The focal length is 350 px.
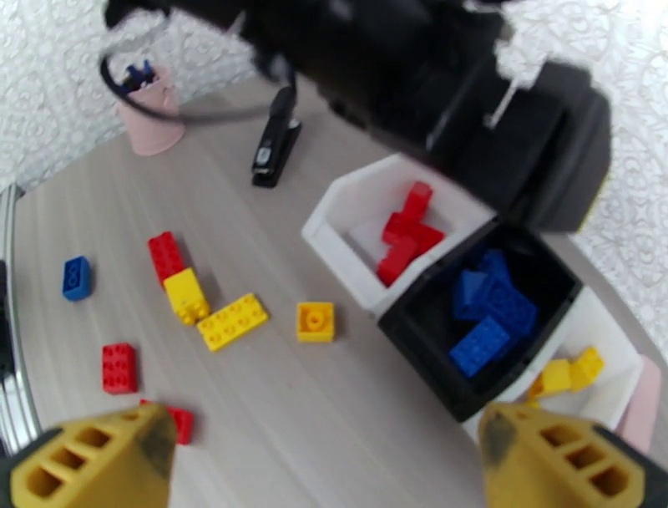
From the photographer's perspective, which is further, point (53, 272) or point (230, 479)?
point (53, 272)

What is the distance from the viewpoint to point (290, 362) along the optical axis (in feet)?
1.022

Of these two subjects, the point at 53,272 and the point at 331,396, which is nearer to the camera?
the point at 331,396

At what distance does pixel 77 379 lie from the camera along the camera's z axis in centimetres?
27.6

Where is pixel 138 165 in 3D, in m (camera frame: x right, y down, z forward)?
(-0.292, -0.141, 0.455)

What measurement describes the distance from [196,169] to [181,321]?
0.746 feet

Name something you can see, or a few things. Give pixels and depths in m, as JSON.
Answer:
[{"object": "black bar", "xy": [274, 145], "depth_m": 0.419}]

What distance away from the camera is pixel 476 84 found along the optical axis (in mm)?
86

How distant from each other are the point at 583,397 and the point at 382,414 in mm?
241

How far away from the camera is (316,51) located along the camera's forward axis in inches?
3.75

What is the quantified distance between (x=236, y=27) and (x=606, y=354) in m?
0.412

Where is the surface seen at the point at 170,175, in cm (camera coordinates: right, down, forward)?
(-22.5, -11.6, 44.3)

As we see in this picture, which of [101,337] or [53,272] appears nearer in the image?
[101,337]

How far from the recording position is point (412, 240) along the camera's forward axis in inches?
13.94

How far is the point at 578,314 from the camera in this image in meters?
0.289

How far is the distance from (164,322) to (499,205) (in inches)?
13.00

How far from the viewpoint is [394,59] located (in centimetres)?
9.7

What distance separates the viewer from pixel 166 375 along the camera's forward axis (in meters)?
0.293
